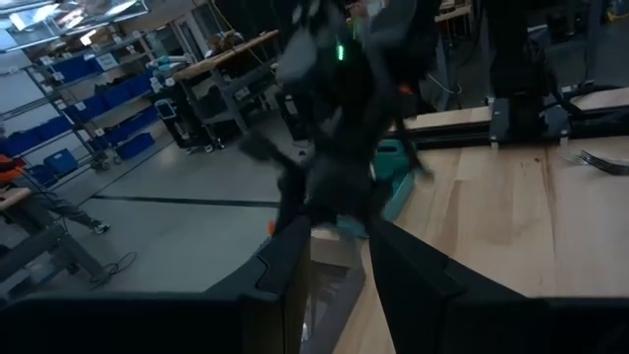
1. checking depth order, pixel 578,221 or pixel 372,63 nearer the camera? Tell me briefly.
Going with pixel 372,63.
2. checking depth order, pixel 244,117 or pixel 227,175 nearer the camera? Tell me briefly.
Going with pixel 227,175.
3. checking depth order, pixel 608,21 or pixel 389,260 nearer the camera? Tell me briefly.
Going with pixel 389,260.
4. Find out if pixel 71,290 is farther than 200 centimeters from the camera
Yep.
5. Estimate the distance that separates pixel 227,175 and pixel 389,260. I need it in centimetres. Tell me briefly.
About 329 centimeters, straight-line.
